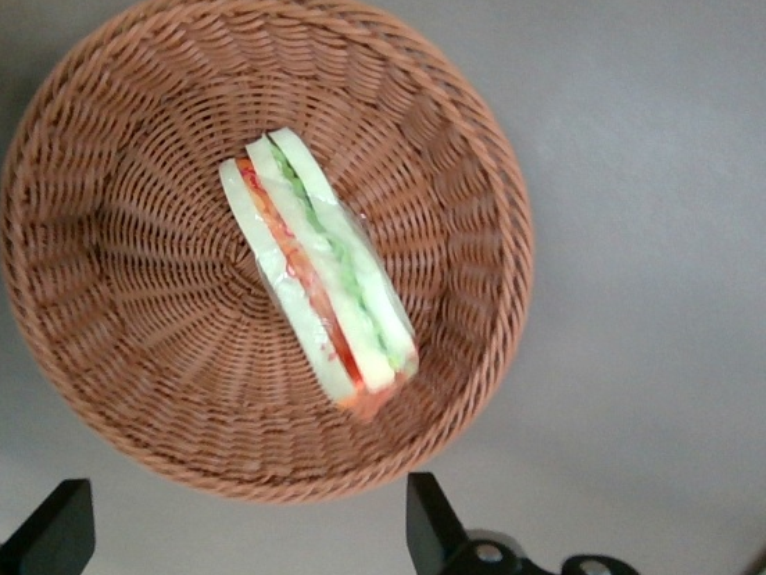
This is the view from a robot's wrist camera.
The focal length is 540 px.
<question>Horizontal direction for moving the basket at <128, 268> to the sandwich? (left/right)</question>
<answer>right</answer>
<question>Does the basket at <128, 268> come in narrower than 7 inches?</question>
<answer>no</answer>
